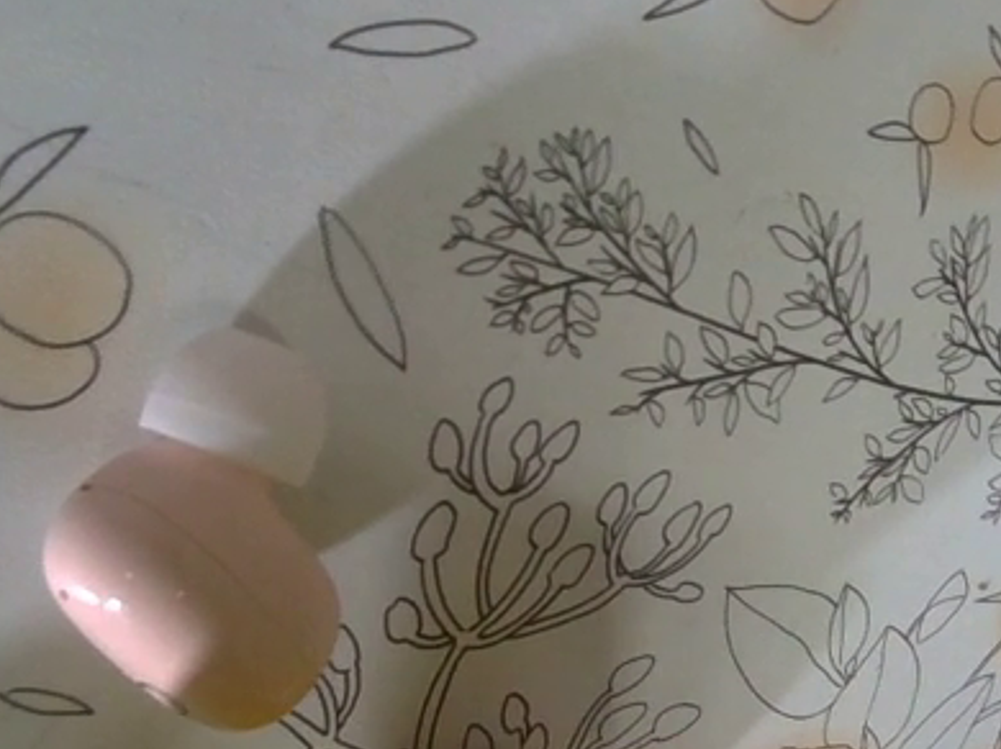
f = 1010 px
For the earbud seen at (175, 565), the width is 1.8 centimetres.
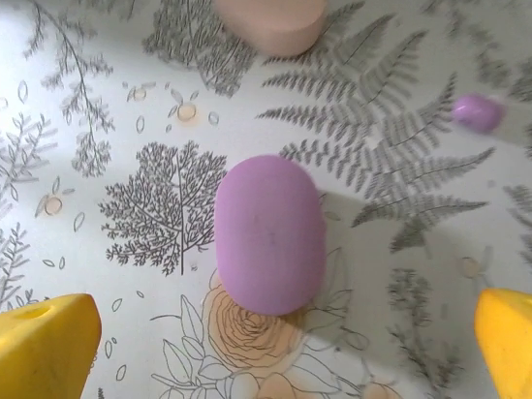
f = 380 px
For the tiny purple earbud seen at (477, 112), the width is 1.6 centimetres.
